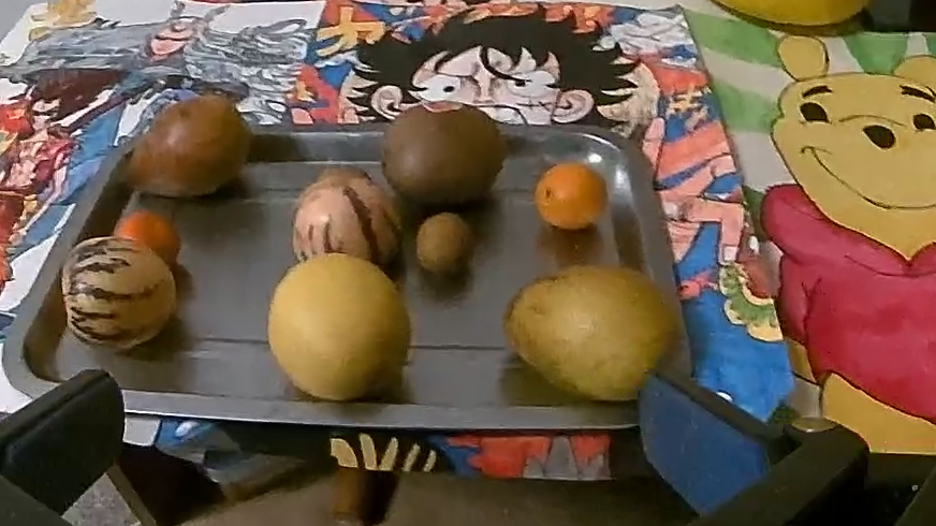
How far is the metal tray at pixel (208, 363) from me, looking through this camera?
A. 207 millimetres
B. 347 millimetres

B.

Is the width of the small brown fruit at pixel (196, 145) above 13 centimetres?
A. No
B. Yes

A.

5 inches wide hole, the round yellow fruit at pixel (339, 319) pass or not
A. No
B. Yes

B.

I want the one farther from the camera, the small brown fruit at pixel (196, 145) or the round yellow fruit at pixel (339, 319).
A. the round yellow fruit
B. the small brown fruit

B.

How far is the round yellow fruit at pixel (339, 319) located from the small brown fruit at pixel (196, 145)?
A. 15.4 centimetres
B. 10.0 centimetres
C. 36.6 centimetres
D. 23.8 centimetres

A.

